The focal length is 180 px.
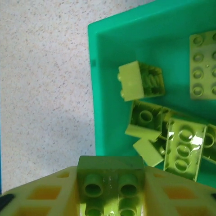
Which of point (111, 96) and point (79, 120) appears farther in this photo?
point (79, 120)

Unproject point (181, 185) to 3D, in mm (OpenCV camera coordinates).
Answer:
(29, 31, 70)

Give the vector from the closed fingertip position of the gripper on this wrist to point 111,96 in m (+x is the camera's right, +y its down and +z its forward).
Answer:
(0.002, -0.046, 0.080)

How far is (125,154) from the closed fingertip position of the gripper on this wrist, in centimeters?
10.3

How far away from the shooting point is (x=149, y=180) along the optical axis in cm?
7.4

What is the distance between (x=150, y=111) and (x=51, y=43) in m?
0.23

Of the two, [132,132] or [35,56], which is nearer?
[132,132]

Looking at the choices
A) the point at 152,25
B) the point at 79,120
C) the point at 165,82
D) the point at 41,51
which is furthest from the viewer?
the point at 41,51

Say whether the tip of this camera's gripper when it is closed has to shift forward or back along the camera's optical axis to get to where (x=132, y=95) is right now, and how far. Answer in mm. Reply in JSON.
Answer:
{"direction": "forward", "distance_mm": 61}

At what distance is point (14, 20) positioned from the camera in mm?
371

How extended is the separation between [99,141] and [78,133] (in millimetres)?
132

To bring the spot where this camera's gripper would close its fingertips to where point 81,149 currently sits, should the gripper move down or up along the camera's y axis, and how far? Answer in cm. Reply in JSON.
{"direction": "down", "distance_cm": 3.4}

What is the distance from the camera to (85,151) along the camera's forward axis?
0.28 meters

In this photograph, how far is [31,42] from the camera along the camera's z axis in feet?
1.12

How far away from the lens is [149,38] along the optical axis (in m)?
0.18

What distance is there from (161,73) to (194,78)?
0.04m

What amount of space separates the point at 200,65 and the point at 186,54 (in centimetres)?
2.2

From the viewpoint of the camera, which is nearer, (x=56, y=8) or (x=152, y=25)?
(x=152, y=25)

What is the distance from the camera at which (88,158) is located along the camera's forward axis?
0.09 meters

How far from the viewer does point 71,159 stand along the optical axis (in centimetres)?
30.6

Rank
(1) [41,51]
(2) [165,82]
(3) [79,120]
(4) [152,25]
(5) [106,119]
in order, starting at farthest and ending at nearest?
(1) [41,51]
(3) [79,120]
(2) [165,82]
(5) [106,119]
(4) [152,25]

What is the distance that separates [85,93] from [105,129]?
121mm

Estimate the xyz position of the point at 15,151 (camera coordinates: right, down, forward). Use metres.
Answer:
(-0.223, 0.104, 0.419)

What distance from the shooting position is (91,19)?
0.25 meters

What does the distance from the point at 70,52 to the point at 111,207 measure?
0.25m

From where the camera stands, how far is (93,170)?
0.08 meters

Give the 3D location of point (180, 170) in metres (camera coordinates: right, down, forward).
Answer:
(0.070, 0.061, 0.169)
